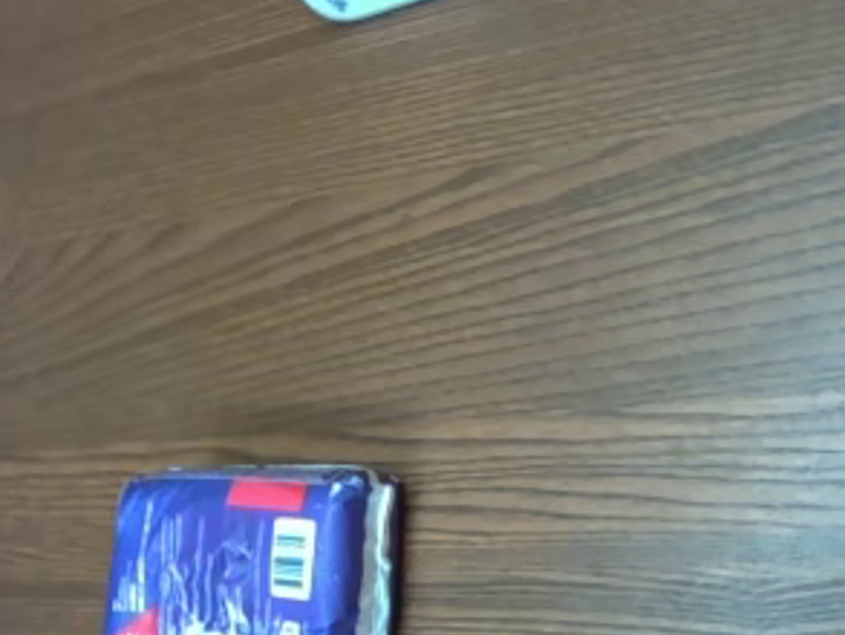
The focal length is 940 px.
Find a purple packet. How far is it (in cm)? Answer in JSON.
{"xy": [243, 633], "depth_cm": 39.9}
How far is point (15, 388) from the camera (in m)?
0.539
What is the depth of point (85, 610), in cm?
50.2
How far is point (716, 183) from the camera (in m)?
0.403
